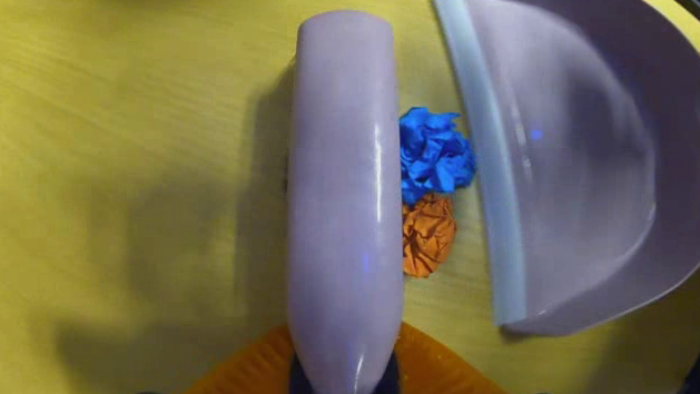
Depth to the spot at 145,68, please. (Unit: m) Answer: About 0.159 m.
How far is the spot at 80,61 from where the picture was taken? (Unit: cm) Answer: About 15.3 cm.
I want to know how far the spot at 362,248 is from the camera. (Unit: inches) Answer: About 4.3 in.
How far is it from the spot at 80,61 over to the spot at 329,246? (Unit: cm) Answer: About 19.3 cm.
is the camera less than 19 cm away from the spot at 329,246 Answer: Yes.
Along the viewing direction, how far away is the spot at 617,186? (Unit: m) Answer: About 0.176 m.
